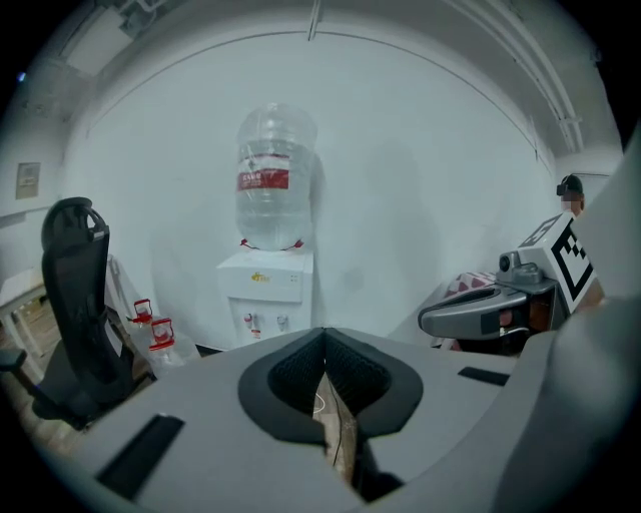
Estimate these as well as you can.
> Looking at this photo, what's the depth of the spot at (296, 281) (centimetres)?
41.0
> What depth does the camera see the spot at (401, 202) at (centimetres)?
64.0
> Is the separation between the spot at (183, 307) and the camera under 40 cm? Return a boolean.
false
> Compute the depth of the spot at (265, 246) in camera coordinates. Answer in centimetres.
45.9
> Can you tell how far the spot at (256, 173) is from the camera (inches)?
14.3
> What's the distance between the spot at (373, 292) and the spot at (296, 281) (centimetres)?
49.1
